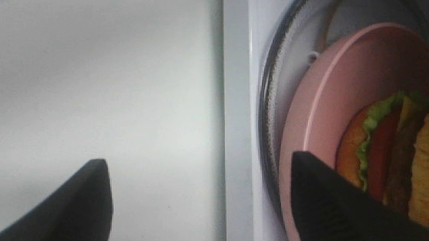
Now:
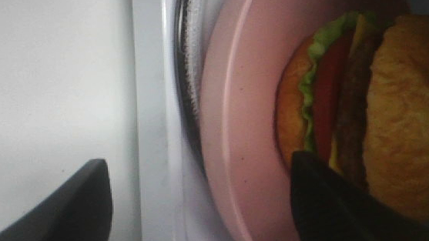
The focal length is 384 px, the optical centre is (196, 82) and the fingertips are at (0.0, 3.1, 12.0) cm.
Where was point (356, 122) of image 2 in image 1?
[403, 187]
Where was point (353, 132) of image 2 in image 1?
[401, 195]
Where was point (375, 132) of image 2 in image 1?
[418, 196]
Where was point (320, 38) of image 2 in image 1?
[373, 115]
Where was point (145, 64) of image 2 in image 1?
[235, 130]
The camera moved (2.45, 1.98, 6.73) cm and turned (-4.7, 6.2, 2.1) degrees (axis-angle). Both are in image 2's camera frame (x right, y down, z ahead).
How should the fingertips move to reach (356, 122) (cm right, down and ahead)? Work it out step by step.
Match in image 1: (403, 187)
Lens distortion: small, but there's too little parallax to triangulate reliably
Depth by eye ≈ 18.1 cm
Right of the camera = (x − centre x) × depth / focal length = (356 − 196) × 18.1 / 384 = 7.5 cm
Down from the camera = (y − centre y) × depth / focal length = (122 − 82) × 18.1 / 384 = 1.9 cm
Offset = (right, down, depth) − fingertips = (7.5, 1.9, 18.1) − (0.0, 3.1, 12.0) = (7.5, -1.2, 6.1) cm
If I closed now, would that point be between the fingertips? no
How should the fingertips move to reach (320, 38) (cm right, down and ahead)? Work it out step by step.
Match in image 1: (373, 115)
Lens distortion: small
Corrected for the turn = (373, 115) rotated by (4.7, -6.2, -2.1) degrees = (325, 77)
Parallax in y = 77 − 38 = 39 px
Pixels from centre = 77 − 82 = -5 px
Depth = (focal length × move down − pixels from centre × move ahead) / parallax = (384 × 1.98 − (-5) × 6.73) / 39 = (760.32 − (-33.65)) / 39 = 793.97 / 39 = 20.4 cm
Right of the camera = (x − centre x) × depth / focal length = (320 − 196) × 20.4 / 384 = 6.6 cm
Down from the camera = (y − centre y) × depth / focal length = (38 − 82) × 20.4 / 384 = -2.3 cm
Offset = (right, down, depth) − fingertips = (6.6, -2.3, 20.4) − (0.0, 3.1, 12.0) = (6.6, -5.4, 8.4) cm
If I closed now, would that point be between the fingertips? no
